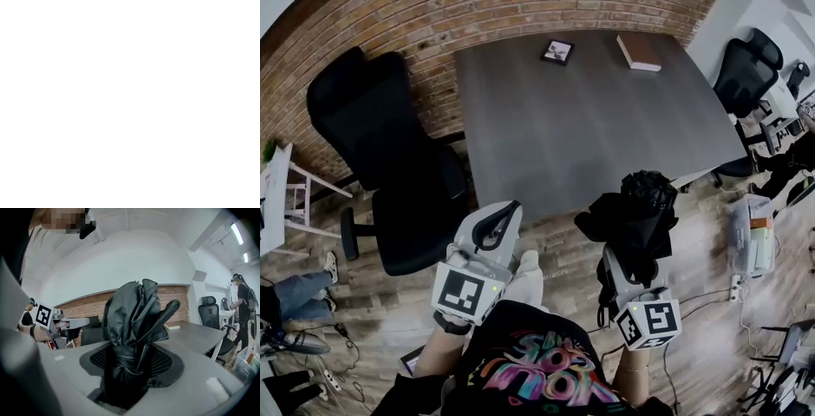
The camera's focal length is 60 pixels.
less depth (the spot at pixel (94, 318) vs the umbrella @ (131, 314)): The umbrella @ (131, 314)
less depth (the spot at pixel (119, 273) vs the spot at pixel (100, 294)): The spot at pixel (119, 273)
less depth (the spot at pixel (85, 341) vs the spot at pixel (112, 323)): The spot at pixel (112, 323)
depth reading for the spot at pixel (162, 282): 841 mm
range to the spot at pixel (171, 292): 957 mm
